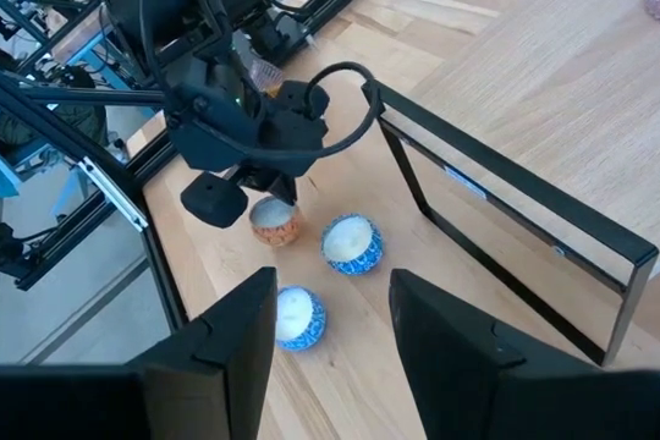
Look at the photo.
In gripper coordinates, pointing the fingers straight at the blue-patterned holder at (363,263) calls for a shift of 5.2 centimeters to the right and 12.5 centimeters down.
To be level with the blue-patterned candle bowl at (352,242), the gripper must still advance 27.8 centimeters.
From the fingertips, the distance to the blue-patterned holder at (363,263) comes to 29.1 centimeters.
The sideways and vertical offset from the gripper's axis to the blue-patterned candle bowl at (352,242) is 4.3 centimeters to the right and 11.1 centimeters down.
